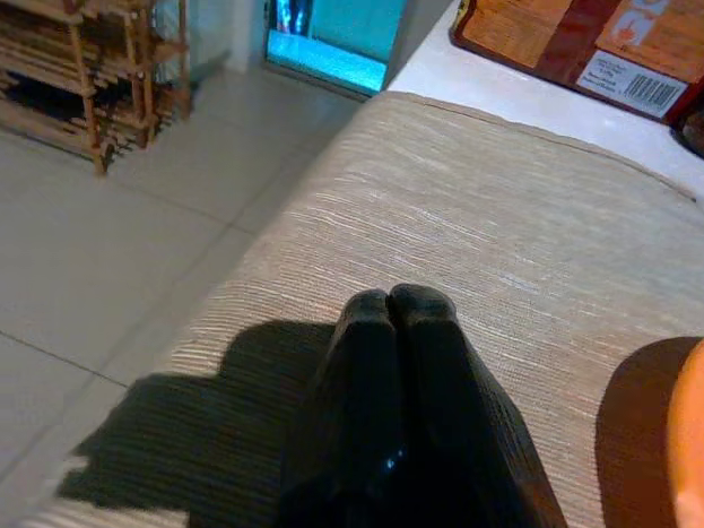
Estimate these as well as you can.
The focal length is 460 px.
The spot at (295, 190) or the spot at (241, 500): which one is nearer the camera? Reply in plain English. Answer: In the comparison between the spot at (295, 190) and the spot at (241, 500), the closer to the camera is the spot at (241, 500).
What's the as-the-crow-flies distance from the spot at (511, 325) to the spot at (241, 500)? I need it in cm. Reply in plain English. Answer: As the crow flies, the spot at (511, 325) to the spot at (241, 500) is 8.4 cm.
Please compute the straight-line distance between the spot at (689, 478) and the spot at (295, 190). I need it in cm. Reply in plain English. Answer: Measured in 3D, the distance from the spot at (689, 478) to the spot at (295, 190) is 13.6 cm.
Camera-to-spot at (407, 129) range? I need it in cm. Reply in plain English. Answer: Measured from the camera, the spot at (407, 129) is 21.2 cm away.
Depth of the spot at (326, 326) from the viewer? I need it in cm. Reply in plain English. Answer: The camera is separated from the spot at (326, 326) by 11.6 cm.
